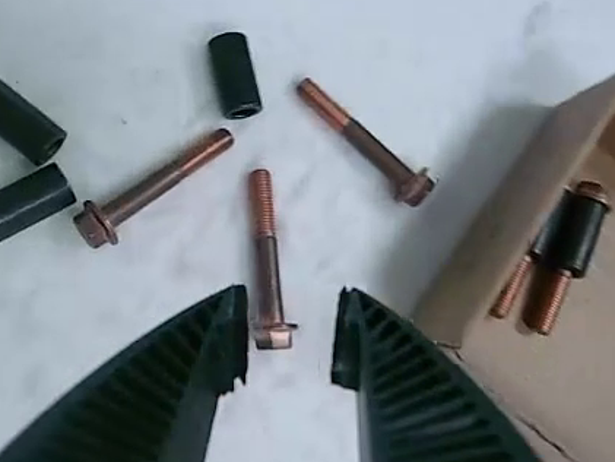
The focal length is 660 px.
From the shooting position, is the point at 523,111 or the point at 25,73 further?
the point at 523,111

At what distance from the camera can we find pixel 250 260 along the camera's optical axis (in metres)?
0.28

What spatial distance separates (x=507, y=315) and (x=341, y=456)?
0.10 meters

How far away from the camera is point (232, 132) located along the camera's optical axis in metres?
0.28

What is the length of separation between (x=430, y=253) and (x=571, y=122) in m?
0.08

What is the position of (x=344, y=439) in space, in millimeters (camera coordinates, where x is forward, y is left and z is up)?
(277, -15, -86)

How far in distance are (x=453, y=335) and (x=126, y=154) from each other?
0.15m

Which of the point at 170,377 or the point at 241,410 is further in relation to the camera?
the point at 241,410

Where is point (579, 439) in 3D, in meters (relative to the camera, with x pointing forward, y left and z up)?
(0.309, -0.123, -0.094)

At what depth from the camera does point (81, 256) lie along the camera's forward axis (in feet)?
0.84

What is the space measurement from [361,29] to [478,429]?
24.6 centimetres

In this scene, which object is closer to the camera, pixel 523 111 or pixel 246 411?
pixel 246 411

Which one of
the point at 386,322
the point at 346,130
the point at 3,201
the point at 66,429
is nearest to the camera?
the point at 66,429

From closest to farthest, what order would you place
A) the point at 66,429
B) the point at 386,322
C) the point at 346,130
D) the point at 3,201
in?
the point at 66,429
the point at 386,322
the point at 3,201
the point at 346,130

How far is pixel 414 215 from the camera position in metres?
0.30

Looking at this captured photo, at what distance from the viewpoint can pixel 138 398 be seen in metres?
0.10

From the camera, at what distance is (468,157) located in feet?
1.03

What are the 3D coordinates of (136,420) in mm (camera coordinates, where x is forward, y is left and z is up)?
(94, 24, -27)

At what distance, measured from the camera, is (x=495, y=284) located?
0.24m

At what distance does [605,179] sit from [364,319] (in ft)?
0.84

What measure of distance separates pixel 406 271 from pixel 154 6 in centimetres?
16.1

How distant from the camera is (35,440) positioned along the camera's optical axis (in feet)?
0.29

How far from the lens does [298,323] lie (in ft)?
0.91
